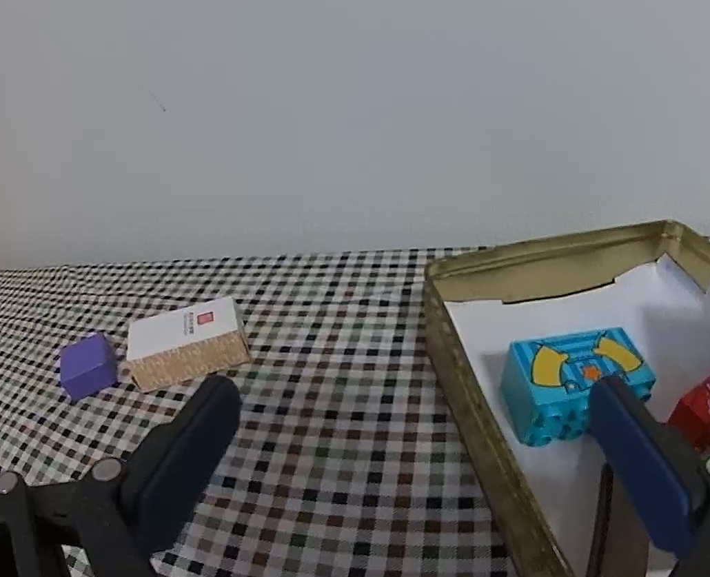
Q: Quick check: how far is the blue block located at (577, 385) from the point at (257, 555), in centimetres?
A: 15.2 centimetres
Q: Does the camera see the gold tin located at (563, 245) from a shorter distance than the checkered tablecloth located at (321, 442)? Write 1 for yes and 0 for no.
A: 0
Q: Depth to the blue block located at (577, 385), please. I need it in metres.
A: 0.150 metres
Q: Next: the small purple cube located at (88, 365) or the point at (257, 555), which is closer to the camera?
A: the point at (257, 555)
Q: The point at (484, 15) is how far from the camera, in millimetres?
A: 227 millimetres
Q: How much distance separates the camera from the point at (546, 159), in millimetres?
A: 281 millimetres
